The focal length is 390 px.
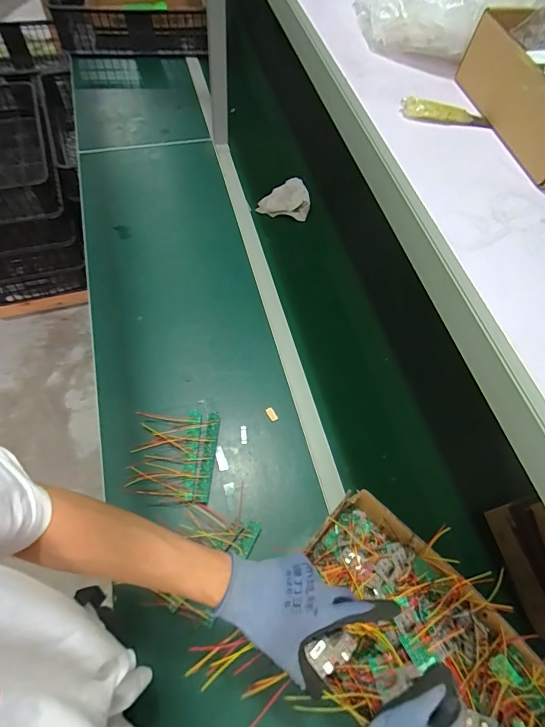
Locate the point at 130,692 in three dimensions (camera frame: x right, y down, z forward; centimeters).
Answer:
(-16.4, 37.9, 45.2)

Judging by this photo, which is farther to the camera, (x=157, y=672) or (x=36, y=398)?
(x=36, y=398)

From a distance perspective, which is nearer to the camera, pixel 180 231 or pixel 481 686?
pixel 481 686

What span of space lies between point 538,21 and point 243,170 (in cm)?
102.2

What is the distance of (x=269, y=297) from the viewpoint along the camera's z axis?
3.348ft

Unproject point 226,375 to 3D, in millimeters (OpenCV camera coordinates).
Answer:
(-102, 27, 866)

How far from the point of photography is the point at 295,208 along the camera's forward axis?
3.679ft

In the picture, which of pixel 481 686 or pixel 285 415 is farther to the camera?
pixel 285 415

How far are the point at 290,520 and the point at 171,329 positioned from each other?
496 millimetres

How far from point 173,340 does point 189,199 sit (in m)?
0.463

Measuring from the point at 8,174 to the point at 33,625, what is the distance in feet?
5.620

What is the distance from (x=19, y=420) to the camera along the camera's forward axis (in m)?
1.547

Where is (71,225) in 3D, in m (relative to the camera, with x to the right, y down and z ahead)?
(-0.732, -0.502, 1.425)

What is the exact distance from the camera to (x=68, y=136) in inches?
65.96

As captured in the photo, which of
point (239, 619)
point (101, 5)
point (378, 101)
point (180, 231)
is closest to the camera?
point (239, 619)

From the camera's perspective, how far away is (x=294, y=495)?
77.2 centimetres

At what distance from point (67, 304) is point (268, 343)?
1.260m

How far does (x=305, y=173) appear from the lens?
1.194 metres

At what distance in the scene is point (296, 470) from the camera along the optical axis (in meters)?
0.793

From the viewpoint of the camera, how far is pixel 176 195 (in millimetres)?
1121

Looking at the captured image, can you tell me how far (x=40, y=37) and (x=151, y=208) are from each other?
163.5 cm

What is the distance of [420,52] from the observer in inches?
19.08

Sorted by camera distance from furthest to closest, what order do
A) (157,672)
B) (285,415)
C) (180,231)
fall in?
(180,231), (285,415), (157,672)
